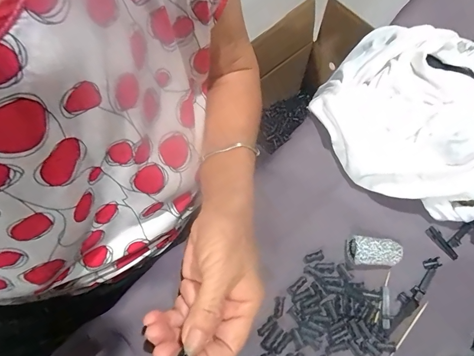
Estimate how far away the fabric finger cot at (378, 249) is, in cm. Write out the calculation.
Endpoints: (346, 250), (403, 252)
True size ≈ 5.1 cm
Apparent size = √((403 − 346)² + (252 − 250)²) = 57 px
Focal length ≈ 320 px
Distance = focal length × true size ÷ apparent size = 320 × 5.1 ÷ 57 = 28.6 cm
